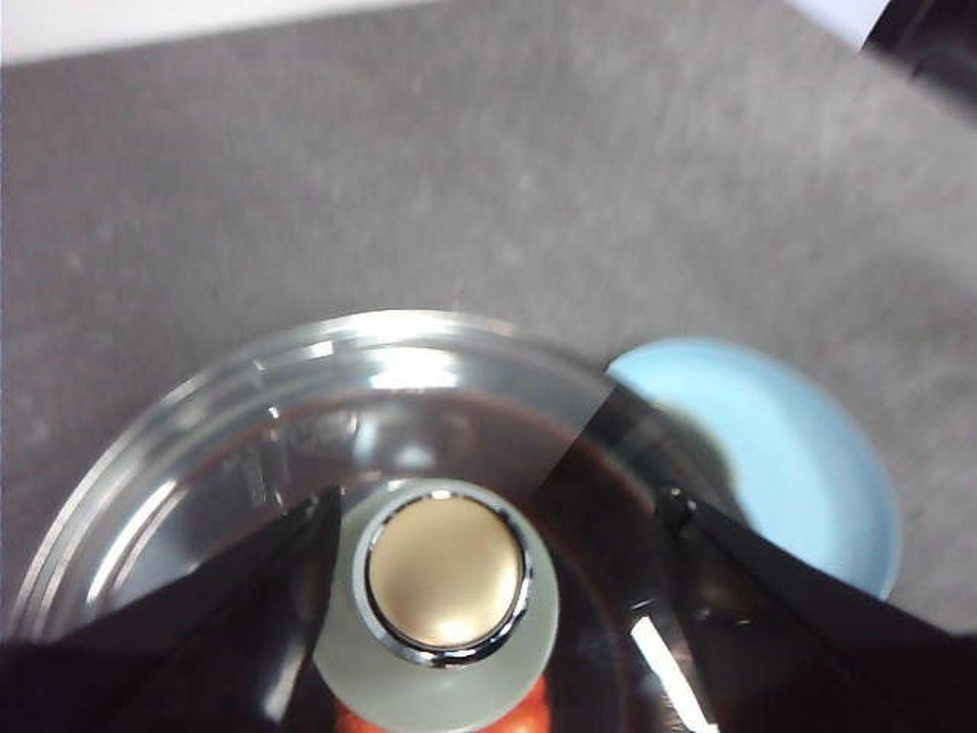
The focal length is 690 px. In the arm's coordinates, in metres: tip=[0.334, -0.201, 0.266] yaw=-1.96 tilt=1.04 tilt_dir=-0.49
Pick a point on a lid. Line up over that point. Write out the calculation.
Lid: at (307, 413)
Where the gripper would land: (465, 643)
Offset right in the picture ≈ -0.059 m
Offset up in the picture ≈ 0.104 m
Picture right, in the arm's axes = (cos(yaw), sin(yaw)) = (cos(-1.96), sin(-1.96)) = (-0.379, -0.925)
Picture up, in the arm's axes = (-sin(yaw), cos(yaw)) = (0.925, -0.379)
Move = offset right * picture right + offset up * picture up = -0.059 * (-0.379, -0.925) + 0.104 * (0.925, -0.379) = (0.119, 0.015) m
New position = tip + move = (0.334, -0.201) + (0.119, 0.015) = (0.453, -0.186) m
Length of the move = sqrt(0.119^2 + 0.015^2) = 0.120 m
Lined up before the move (within 0.02 m)? 0.120 >= 0.02, so no
